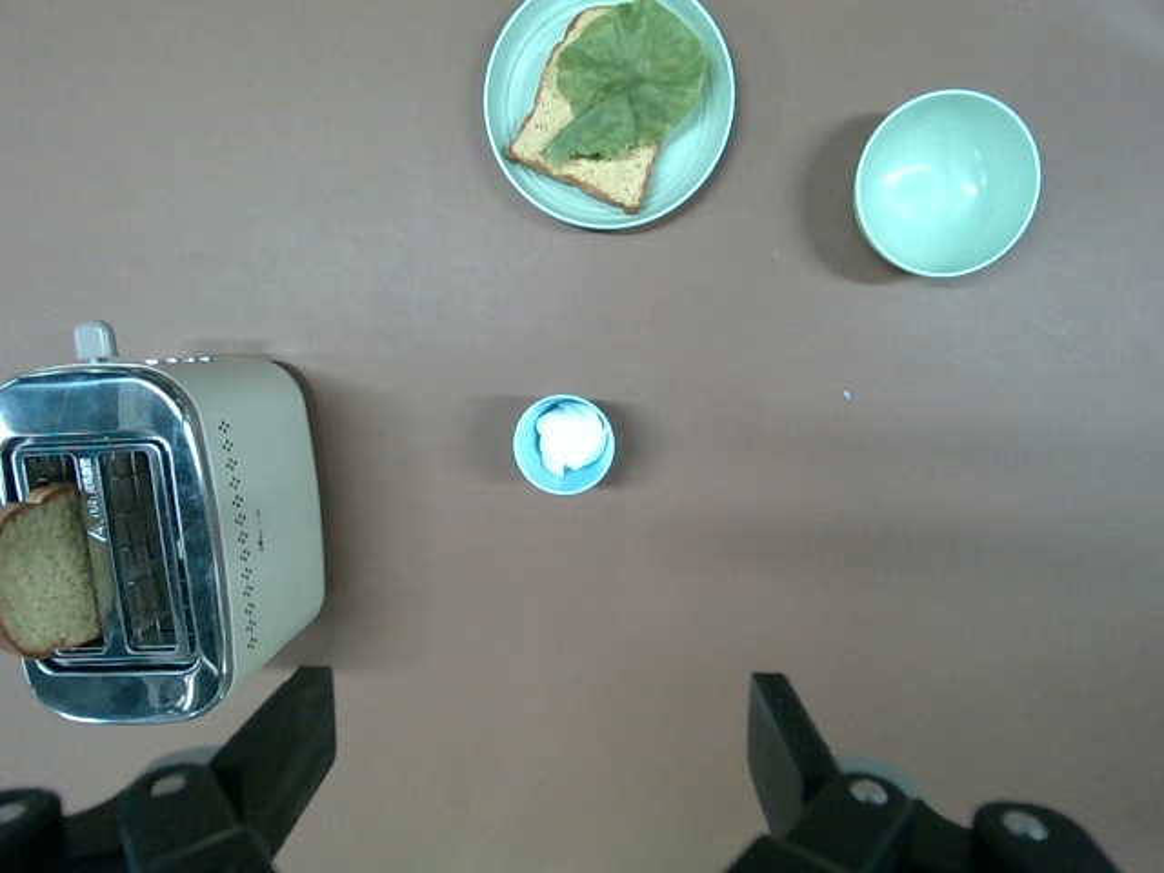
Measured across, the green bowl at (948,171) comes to 5 in.
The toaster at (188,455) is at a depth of 18 in.
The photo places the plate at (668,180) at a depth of 23 in.
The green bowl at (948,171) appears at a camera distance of 22 in.
